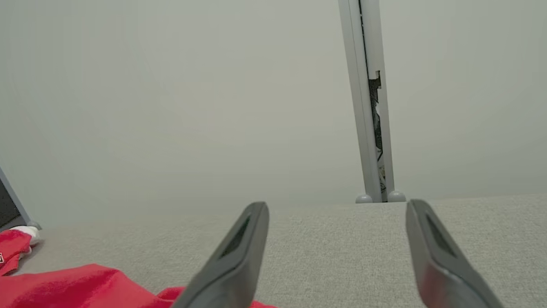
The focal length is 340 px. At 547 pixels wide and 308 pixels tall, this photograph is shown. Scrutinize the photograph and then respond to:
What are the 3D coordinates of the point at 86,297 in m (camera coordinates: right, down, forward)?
(-0.150, 0.117, 0.292)

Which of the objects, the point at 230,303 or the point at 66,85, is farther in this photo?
the point at 66,85

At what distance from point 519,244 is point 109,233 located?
538mm

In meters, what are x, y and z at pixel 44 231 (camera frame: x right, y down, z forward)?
(-0.377, 0.130, 0.619)

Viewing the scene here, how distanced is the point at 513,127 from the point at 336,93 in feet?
1.151

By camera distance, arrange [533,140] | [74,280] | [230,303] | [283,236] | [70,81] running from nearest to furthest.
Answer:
1. [230,303]
2. [74,280]
3. [283,236]
4. [533,140]
5. [70,81]

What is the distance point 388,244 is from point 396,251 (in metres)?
0.017

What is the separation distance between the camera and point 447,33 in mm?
581

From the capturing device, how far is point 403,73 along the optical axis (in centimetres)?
63.0

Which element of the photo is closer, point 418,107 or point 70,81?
point 418,107

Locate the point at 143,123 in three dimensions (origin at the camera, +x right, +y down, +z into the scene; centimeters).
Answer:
(-29.0, -6.6, 83.6)

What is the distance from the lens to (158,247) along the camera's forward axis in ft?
1.474

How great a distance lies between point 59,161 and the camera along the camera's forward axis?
0.948m

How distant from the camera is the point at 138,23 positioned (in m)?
0.755

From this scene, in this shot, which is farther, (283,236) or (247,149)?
(247,149)

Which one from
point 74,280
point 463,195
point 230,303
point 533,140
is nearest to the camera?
point 230,303

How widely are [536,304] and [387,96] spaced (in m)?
0.495

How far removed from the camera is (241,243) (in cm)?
8.9

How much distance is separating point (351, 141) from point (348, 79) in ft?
0.416

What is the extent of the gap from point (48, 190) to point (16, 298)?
0.830 metres

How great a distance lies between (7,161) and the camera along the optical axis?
100.2 cm

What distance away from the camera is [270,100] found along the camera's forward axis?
725 mm

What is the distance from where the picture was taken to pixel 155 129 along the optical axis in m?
0.831
